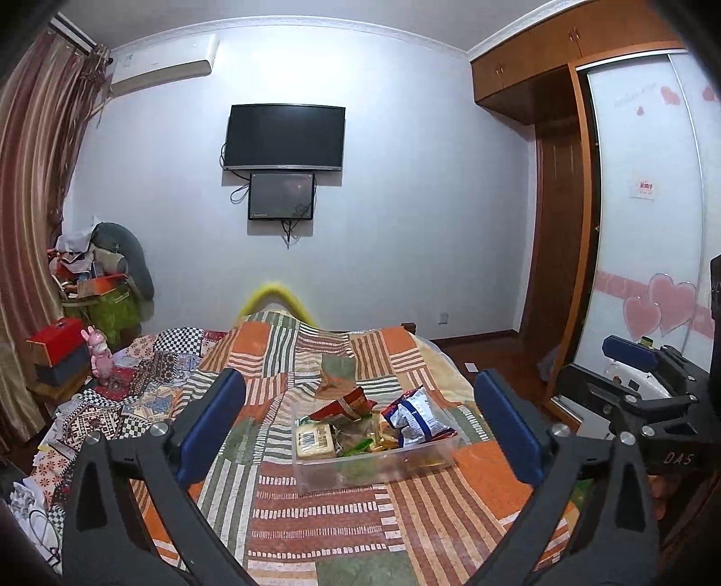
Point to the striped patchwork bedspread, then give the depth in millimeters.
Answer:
(316,519), 273 millimeters

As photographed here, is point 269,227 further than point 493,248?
No

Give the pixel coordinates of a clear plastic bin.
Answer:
(361, 473)

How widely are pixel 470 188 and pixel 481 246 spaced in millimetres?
475

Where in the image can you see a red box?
[59,347]

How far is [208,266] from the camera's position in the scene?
1562 millimetres

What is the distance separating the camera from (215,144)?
4.533 feet

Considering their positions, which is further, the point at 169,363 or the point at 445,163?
the point at 445,163

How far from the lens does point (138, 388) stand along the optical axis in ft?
2.26

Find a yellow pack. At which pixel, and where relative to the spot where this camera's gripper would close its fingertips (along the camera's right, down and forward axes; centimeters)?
[314,442], offset (-6.6, 18.0, 22.1)

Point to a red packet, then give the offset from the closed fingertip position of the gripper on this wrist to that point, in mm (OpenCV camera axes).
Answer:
[345,404], offset (-24, 136, 269)

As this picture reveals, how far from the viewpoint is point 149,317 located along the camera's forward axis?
1.51 meters

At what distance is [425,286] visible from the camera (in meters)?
2.01

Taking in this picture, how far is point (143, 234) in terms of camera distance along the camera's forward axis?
1374 mm

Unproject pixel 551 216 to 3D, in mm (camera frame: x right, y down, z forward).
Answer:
(1592, -634, 1864)

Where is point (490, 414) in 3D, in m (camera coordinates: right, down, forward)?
(0.053, 0.050, 0.096)

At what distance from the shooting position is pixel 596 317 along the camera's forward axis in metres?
1.01

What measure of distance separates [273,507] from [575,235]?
91.93 inches

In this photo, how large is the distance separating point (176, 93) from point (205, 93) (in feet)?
0.76

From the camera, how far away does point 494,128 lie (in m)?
1.83

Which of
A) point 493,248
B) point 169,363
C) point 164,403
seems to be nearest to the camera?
point 164,403

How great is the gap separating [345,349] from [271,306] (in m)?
0.95

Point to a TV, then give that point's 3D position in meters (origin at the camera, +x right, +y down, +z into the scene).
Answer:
[285, 138], at (-0.454, -0.920, 1.436)
